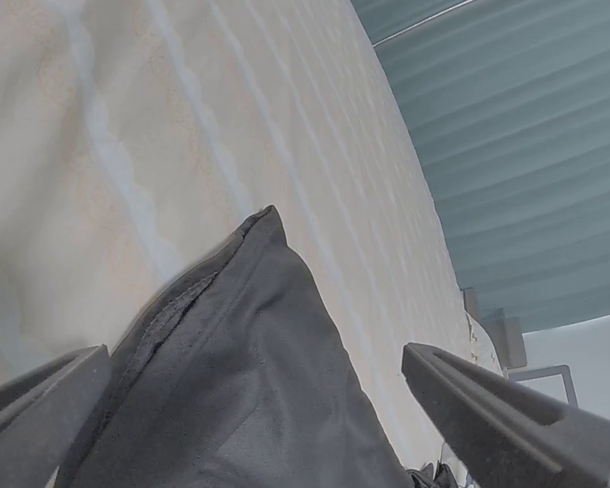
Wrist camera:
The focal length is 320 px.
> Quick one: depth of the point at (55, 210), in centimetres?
9.9 centimetres
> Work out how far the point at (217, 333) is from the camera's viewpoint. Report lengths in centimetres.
16.1 centimetres
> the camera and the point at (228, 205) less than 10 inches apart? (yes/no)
yes
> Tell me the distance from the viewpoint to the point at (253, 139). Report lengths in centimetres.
22.9 centimetres
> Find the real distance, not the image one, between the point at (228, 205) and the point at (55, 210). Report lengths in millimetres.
104 millimetres
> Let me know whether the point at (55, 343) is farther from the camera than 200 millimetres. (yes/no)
no
